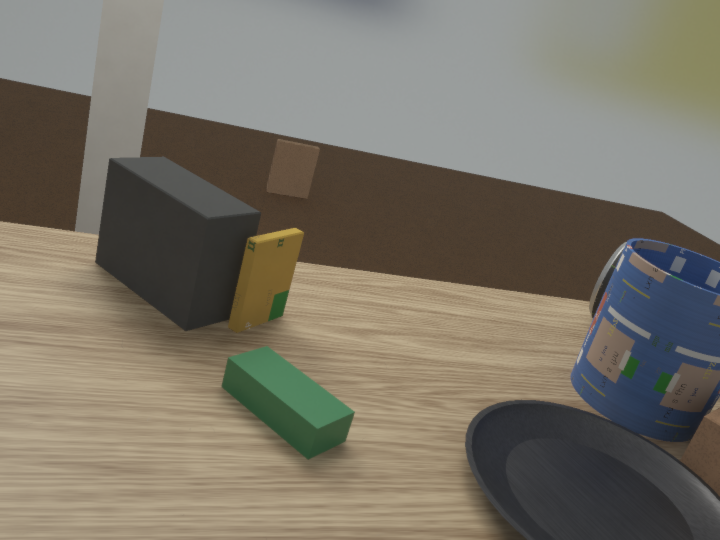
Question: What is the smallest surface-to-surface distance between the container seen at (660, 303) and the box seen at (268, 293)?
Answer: 7.7 inches

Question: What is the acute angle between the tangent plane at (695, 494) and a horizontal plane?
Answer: 22 degrees

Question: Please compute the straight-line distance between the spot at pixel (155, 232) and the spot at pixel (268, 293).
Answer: 2.9 inches

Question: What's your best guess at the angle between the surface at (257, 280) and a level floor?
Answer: 90 degrees

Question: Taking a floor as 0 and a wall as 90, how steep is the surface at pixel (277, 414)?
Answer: 90 degrees

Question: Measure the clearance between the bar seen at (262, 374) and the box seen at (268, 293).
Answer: 1.6 inches

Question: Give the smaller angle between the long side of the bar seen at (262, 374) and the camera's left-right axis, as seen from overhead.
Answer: 41 degrees

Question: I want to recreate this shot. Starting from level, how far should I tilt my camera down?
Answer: 22 degrees

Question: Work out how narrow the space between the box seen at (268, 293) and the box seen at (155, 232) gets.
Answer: 0.2 inches

